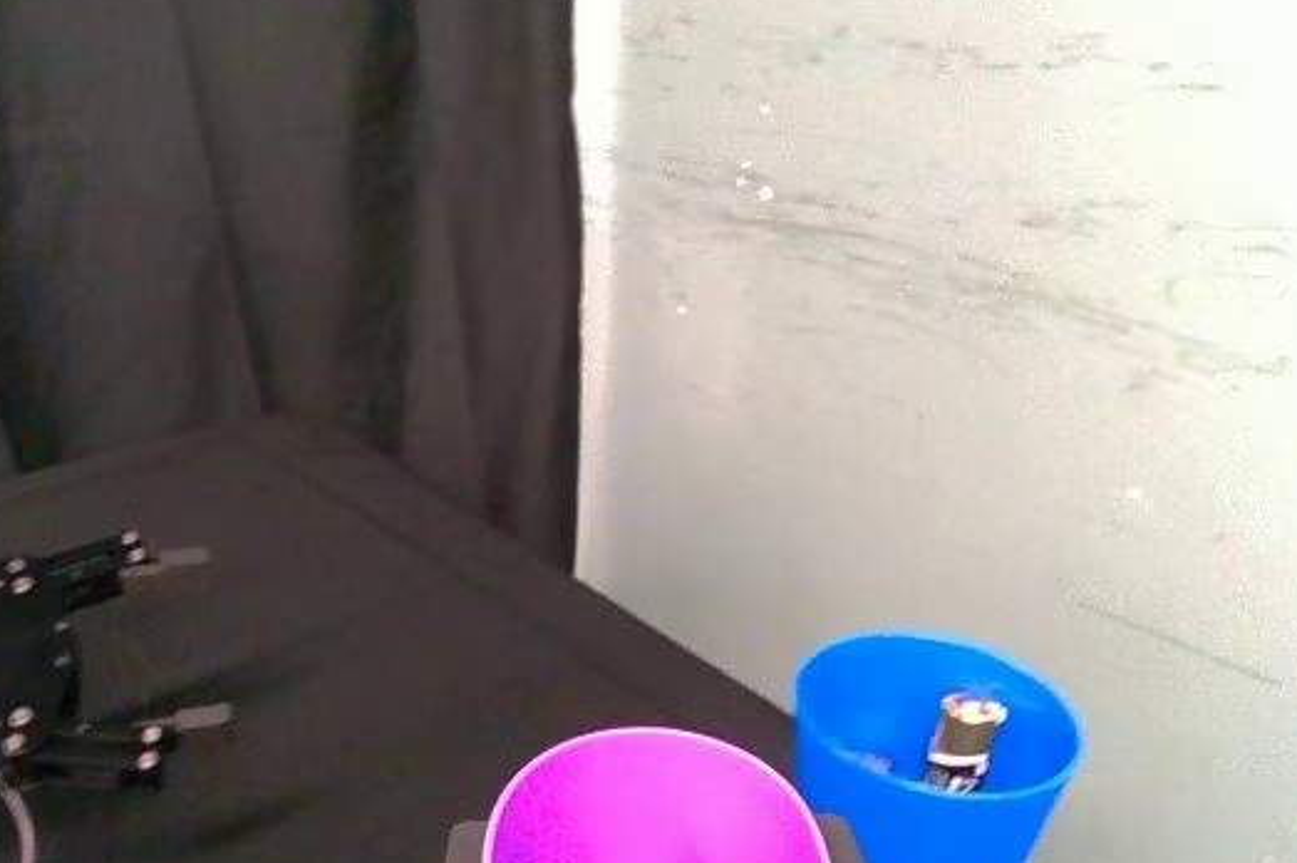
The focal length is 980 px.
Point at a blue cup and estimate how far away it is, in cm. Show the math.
Pixel: (941, 799)
Opposite edges: (794, 710), (1042, 834)
Size in pixels = √((1042 − 794)² + (834 − 710)²) = 277 px
Real size ≈ 5.8 cm
Distance = focal length × real size / size in pixels = 980 × 5.8 / 277 = 20.5 cm
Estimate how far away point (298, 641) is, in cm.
55.4
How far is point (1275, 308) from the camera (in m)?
0.524
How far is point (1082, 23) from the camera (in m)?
0.550
